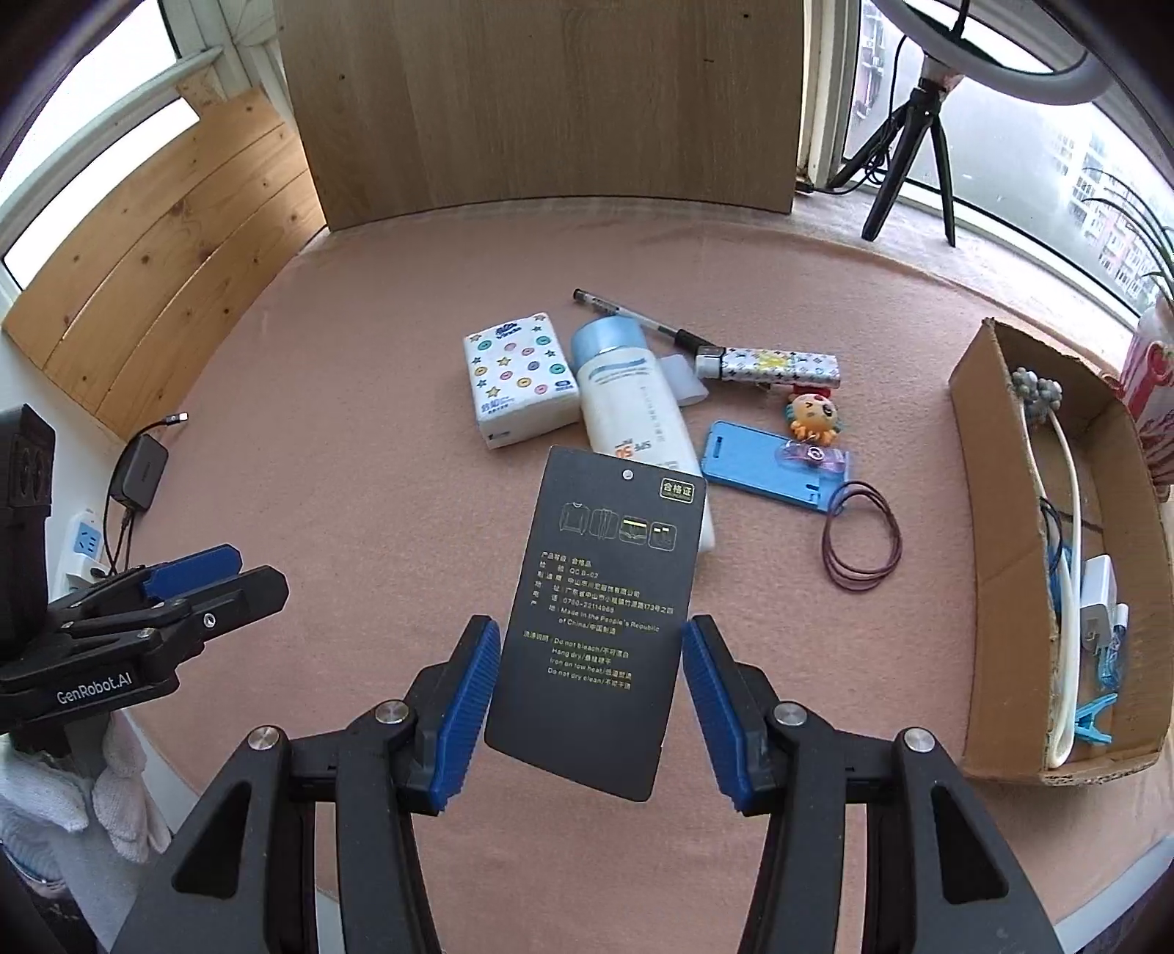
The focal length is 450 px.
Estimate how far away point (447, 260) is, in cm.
34.3
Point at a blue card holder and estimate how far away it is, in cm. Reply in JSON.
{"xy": [764, 463], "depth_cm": 21.7}
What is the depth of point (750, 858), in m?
0.141
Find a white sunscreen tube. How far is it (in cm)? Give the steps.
Pixel: (631, 411)
Opposite edges: (584, 421), (670, 389)
Apparent span = √((670 - 584)² + (421 - 389)²) = 92 px
Physical span ≈ 4.6 cm
Distance from the camera = focal length · physical span / apparent span = 450 · 4.6 / 92 = 22.5 cm
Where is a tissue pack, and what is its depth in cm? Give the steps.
Pixel: (517, 379)
Opposite edges: (473, 395), (567, 365)
Apparent span = √((567 - 473)² + (395 - 365)²) = 99 px
Physical span ≈ 5.2 cm
Distance from the camera = focal length · physical span / apparent span = 450 · 5.2 / 99 = 23.6 cm
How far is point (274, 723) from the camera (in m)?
0.187
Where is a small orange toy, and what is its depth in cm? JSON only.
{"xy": [812, 417], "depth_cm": 21.1}
